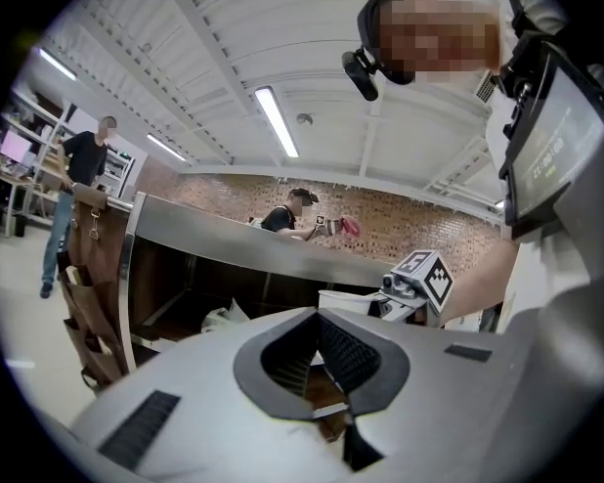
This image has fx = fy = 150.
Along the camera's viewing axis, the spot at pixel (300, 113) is 52.2 in out.
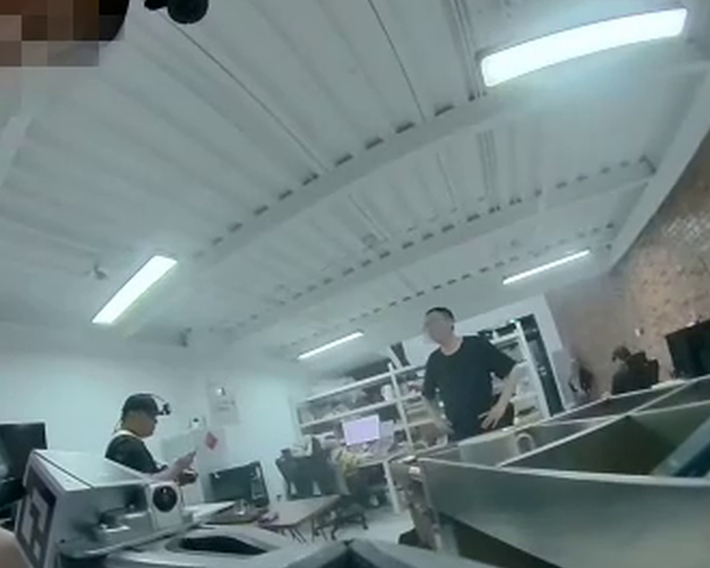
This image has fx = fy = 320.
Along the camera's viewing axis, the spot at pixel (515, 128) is 83.0 in out.
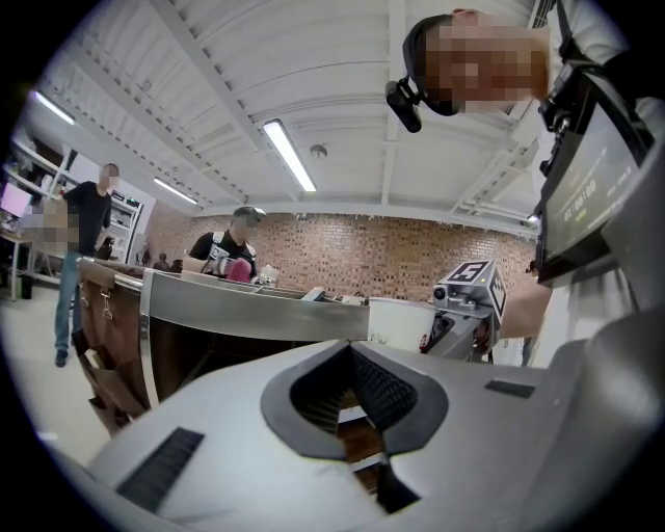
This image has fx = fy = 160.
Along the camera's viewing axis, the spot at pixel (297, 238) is 99.9 in out.
